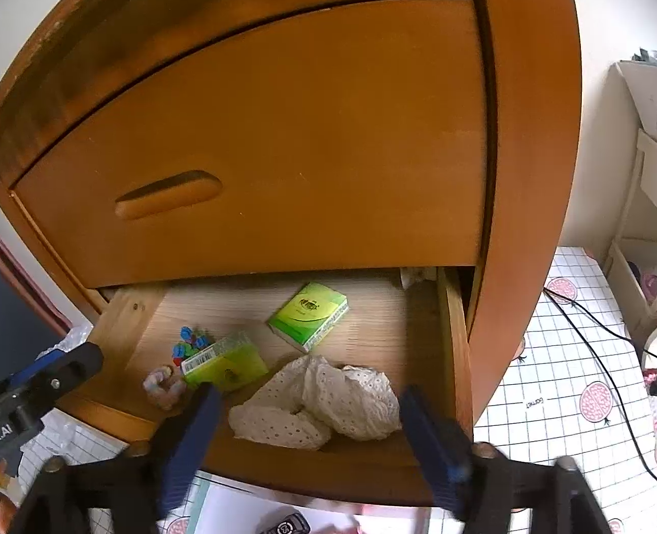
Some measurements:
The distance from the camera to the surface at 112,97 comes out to 5 in.
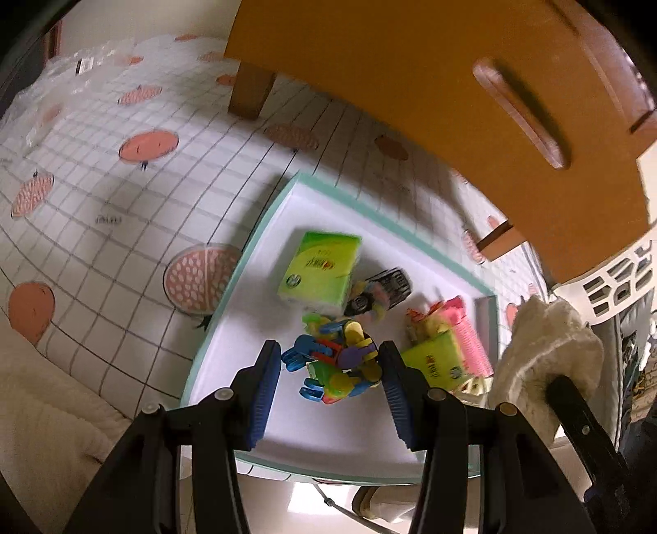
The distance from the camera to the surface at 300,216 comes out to 9 in.
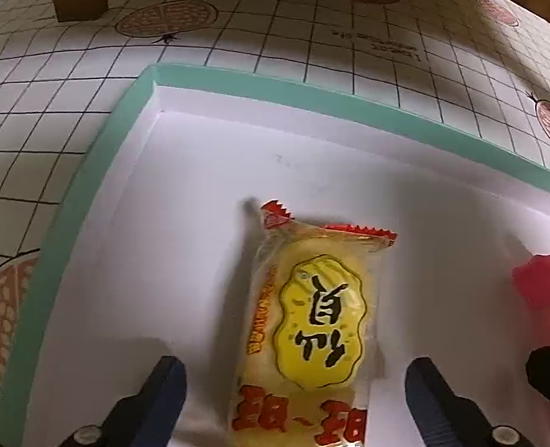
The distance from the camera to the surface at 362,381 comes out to 4 in.
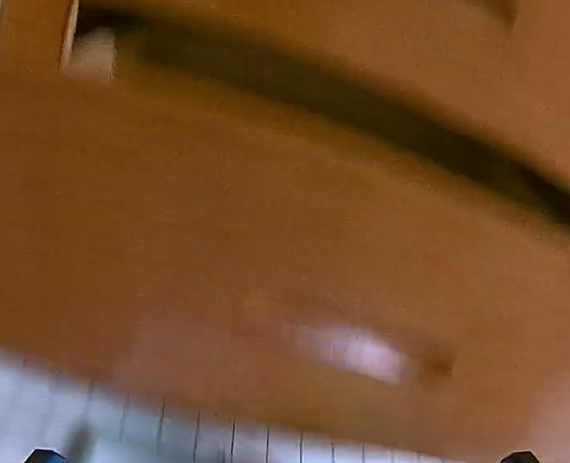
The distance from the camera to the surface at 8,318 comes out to 8 in.
